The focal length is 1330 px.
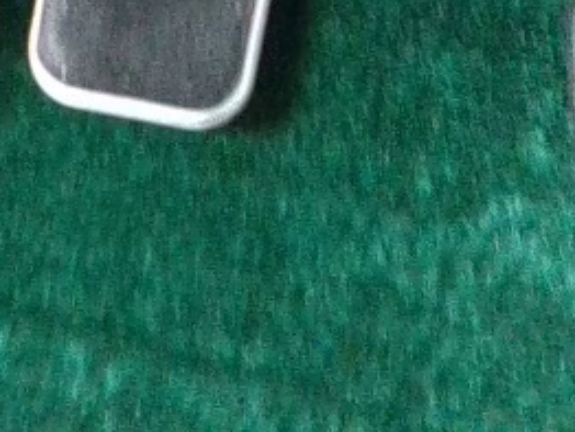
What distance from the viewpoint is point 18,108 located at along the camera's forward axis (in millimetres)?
370

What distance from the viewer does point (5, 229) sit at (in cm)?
37.4

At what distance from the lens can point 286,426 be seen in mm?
381

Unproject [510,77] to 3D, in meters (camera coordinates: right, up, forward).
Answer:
(0.060, 0.038, 0.368)

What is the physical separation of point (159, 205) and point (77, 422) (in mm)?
66

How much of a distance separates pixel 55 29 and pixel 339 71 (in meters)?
0.080

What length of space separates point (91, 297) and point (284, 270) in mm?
55

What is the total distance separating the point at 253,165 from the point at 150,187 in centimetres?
3.0

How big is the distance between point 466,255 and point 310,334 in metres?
0.048

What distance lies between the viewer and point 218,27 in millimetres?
337

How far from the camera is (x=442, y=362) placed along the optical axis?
37.9 centimetres

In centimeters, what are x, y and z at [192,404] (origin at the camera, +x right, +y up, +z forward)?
(-2.7, -5.3, 38.0)

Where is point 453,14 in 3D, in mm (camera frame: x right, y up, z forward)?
(45, 55, 366)

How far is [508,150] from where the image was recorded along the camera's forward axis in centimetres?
37.1

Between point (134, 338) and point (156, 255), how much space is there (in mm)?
24

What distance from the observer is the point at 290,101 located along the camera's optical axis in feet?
1.210

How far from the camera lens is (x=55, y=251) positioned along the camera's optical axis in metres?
0.375

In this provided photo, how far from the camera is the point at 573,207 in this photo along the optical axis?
373mm
